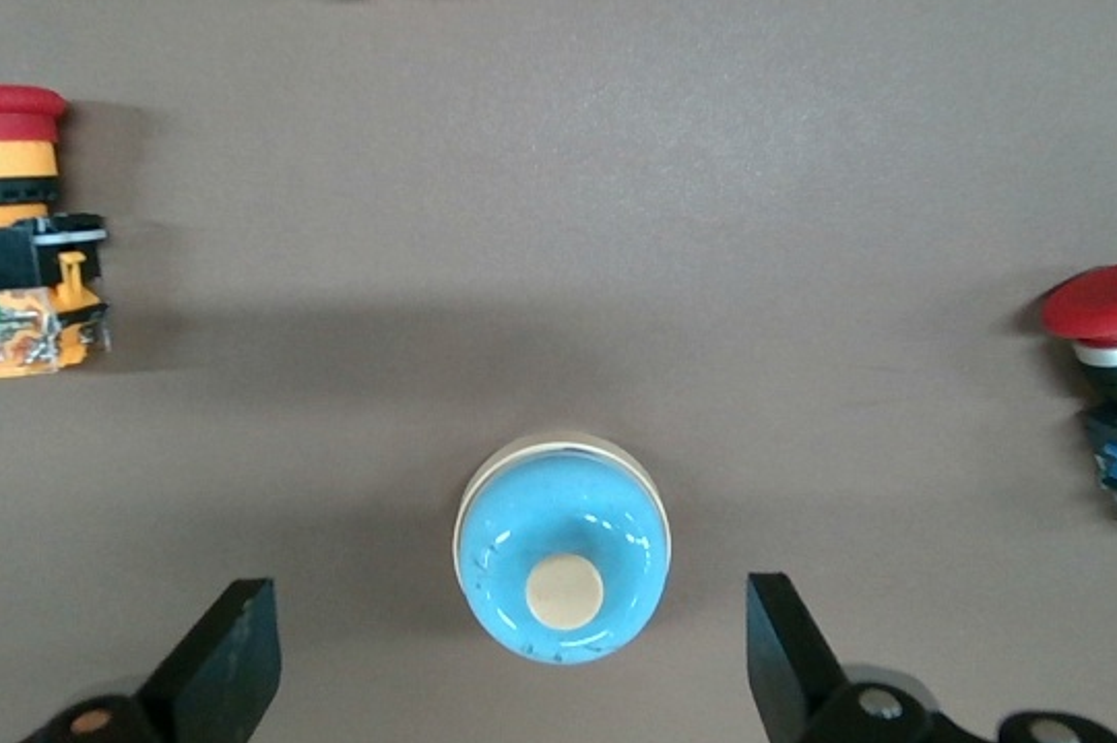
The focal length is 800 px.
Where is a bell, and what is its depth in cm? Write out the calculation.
Location: (564, 550)
Edges: (525, 437), (599, 659)
Apparent span = √((599 - 525)² + (659 - 437)²) = 234 px
Physical span ≈ 6.3 cm
Distance from the camera = focal length · physical span / apparent span = 800 · 6.3 / 234 = 21.5 cm
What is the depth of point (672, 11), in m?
0.233
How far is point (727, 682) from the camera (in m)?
0.249
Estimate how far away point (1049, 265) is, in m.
0.241
